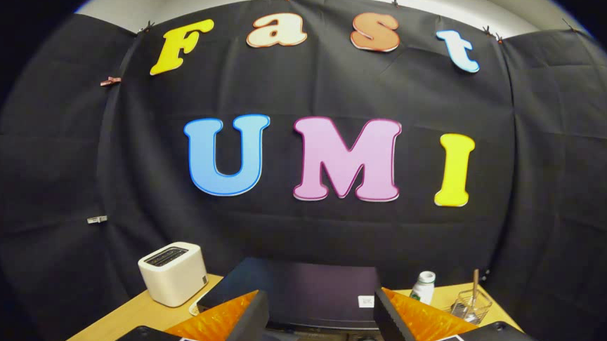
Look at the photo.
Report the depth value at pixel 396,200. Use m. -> 0.733m
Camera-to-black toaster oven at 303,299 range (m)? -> 0.359m
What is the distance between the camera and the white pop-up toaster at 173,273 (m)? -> 0.516m
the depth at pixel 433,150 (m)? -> 0.715m
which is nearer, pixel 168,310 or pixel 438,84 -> Pixel 168,310
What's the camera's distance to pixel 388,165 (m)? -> 0.727m
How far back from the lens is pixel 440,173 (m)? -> 0.717m
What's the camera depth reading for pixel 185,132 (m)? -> 0.773m
